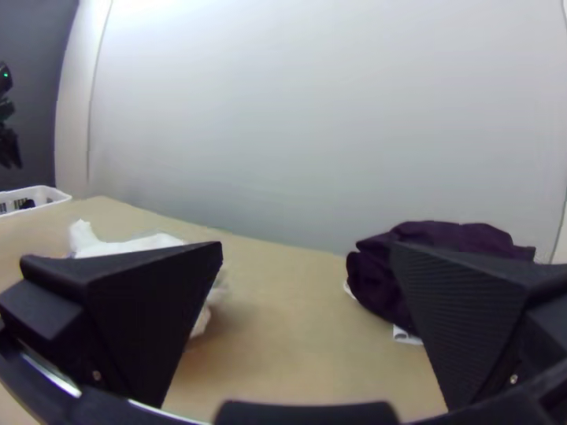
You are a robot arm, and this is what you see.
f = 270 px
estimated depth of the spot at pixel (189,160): 32.2 inches.
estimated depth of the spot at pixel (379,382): 9.6 inches.
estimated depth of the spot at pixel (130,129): 35.4 inches.
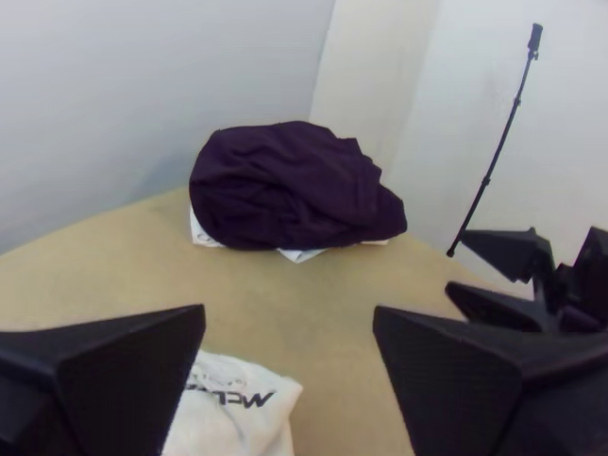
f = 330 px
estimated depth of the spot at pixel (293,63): 31.1 inches.
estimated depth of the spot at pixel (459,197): 63.3 inches.
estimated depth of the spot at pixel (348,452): 9.1 inches.
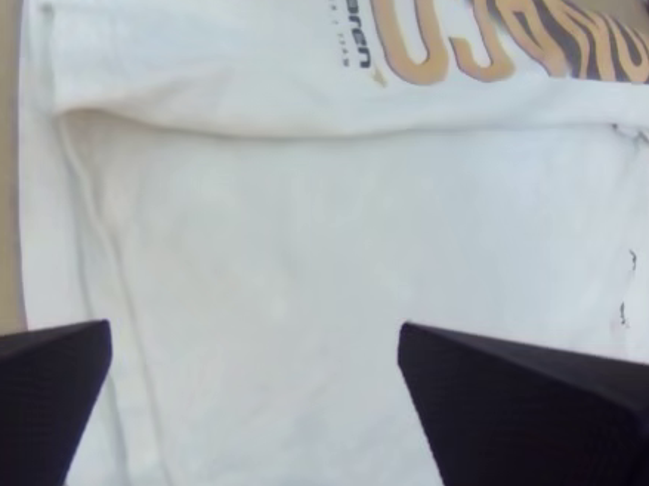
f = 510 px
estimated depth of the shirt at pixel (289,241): 10.1 inches.
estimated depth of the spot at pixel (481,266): 12.9 inches.
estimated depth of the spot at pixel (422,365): 4.0 inches.
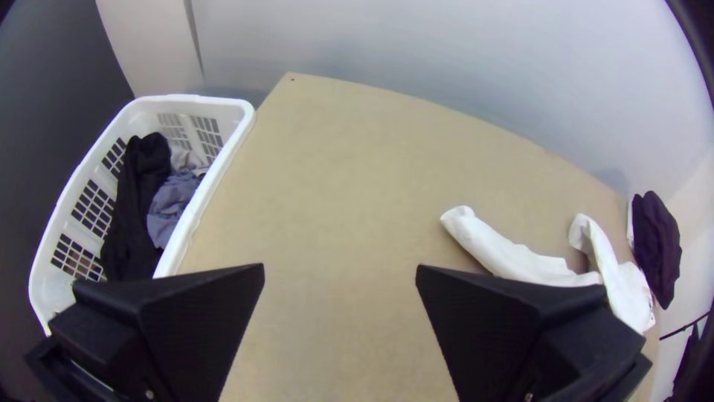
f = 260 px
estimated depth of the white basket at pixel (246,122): 14.8 inches.
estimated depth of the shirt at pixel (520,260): 11.3 inches.
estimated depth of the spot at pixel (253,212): 12.3 inches.
